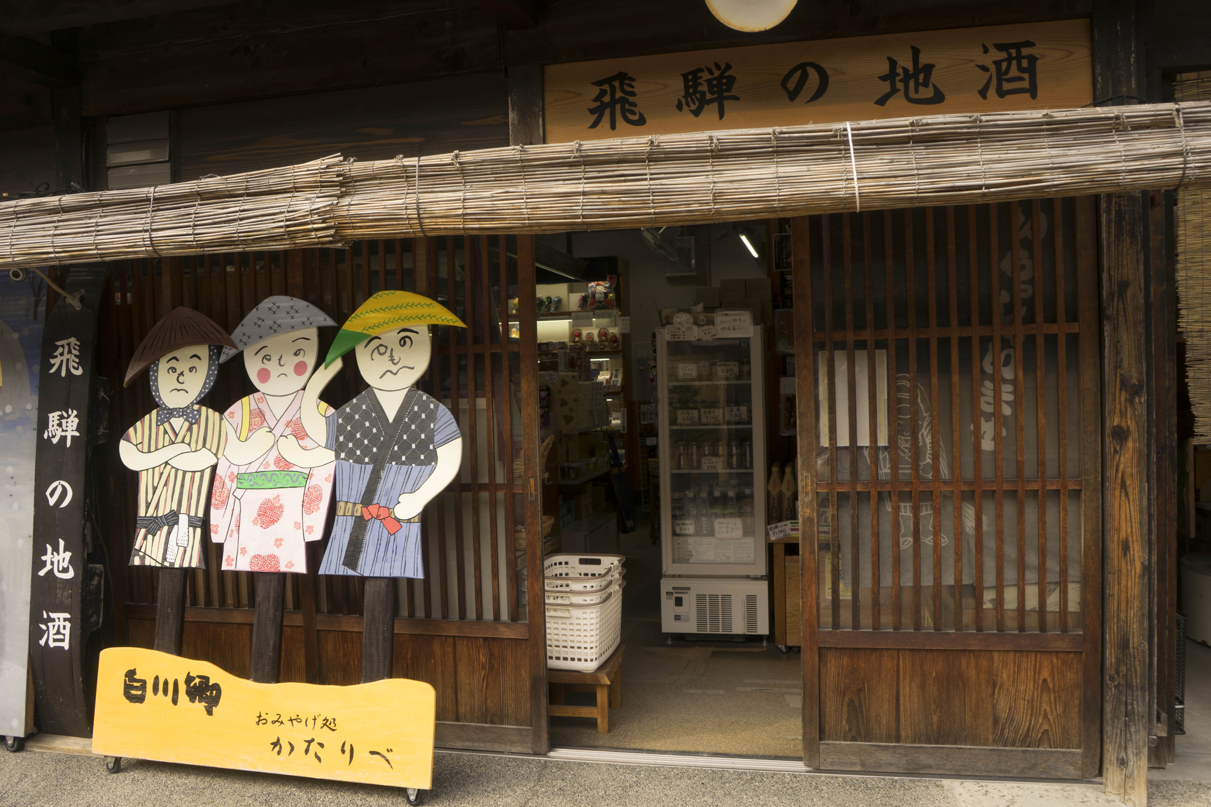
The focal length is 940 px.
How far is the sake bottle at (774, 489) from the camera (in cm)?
444.3
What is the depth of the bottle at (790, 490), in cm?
442.9
